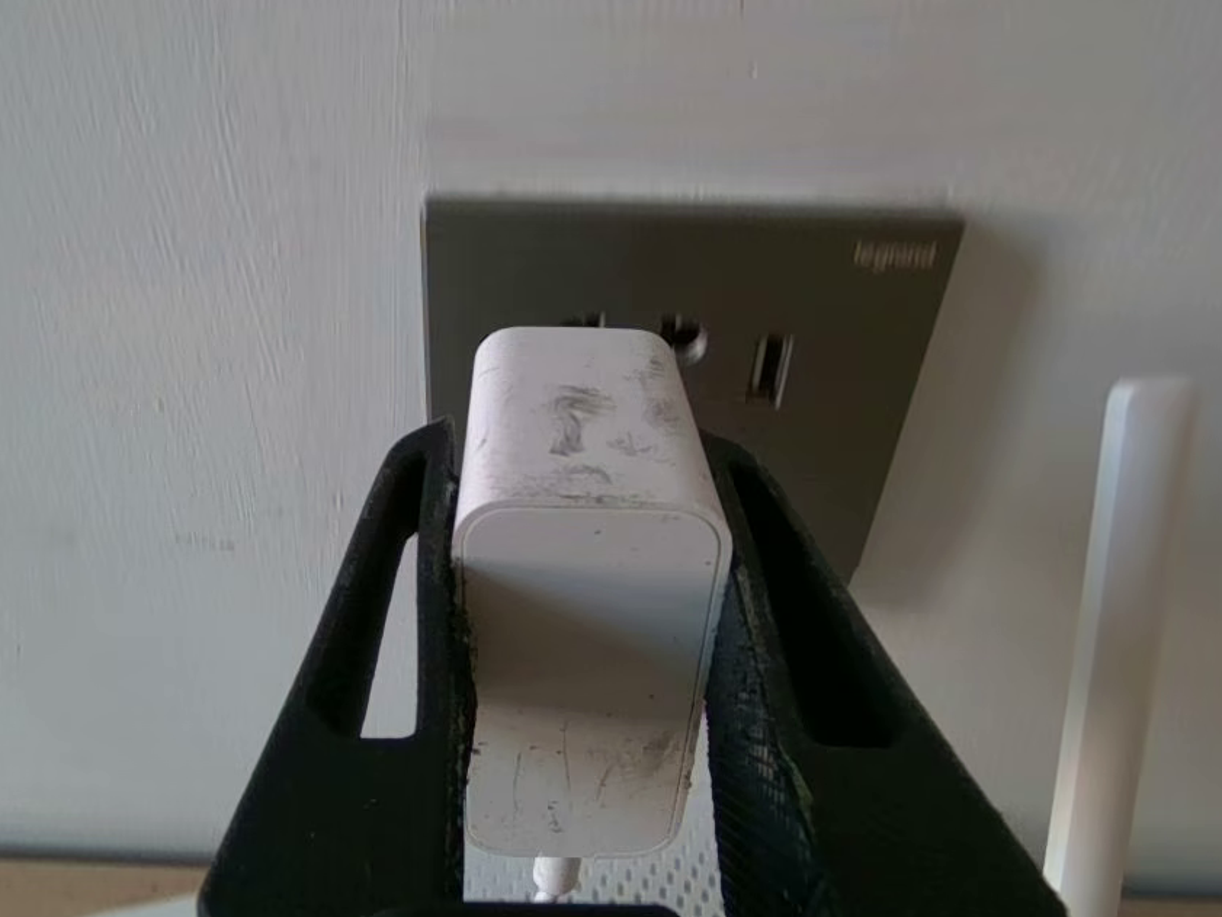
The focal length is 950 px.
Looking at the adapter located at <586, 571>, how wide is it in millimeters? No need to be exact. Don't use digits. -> twenty-seven millimetres
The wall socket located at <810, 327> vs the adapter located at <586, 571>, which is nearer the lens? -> the adapter
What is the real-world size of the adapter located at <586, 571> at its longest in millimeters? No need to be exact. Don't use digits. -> sixty-nine millimetres
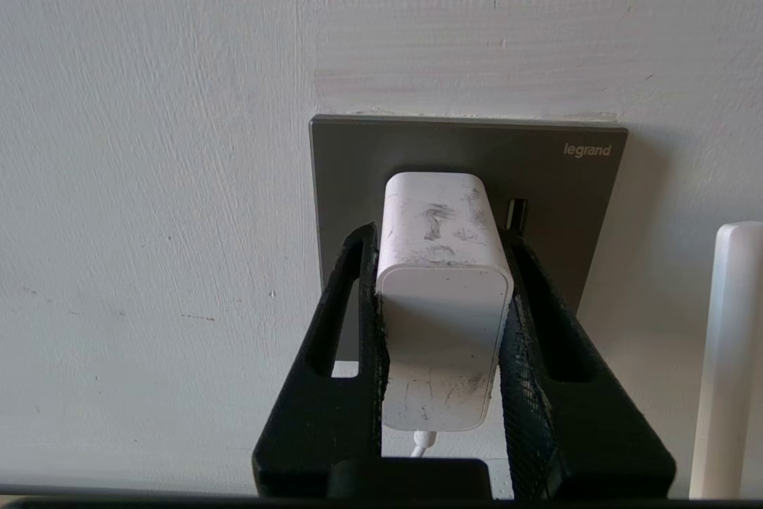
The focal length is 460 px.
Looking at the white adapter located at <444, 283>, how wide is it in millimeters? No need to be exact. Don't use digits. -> twenty-nine millimetres
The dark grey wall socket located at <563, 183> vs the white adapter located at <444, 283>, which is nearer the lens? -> the white adapter
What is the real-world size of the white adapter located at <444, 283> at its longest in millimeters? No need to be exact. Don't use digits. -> seventy-one millimetres
